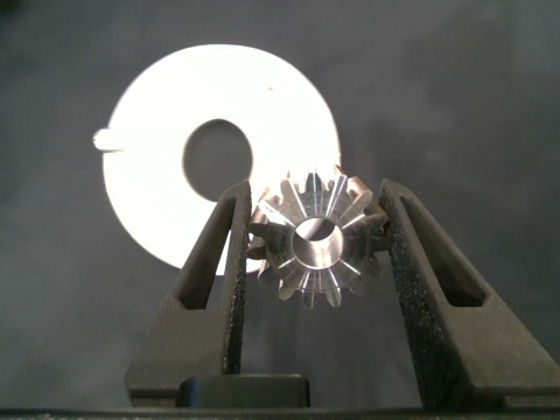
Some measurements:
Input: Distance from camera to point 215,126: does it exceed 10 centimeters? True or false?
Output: True.
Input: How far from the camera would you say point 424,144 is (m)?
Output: Roughly 0.222 meters.
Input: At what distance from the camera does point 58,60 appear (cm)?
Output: Roughly 24.6 centimeters.
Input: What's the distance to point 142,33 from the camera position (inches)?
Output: Roughly 9.4 inches.
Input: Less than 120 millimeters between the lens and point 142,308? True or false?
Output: False.
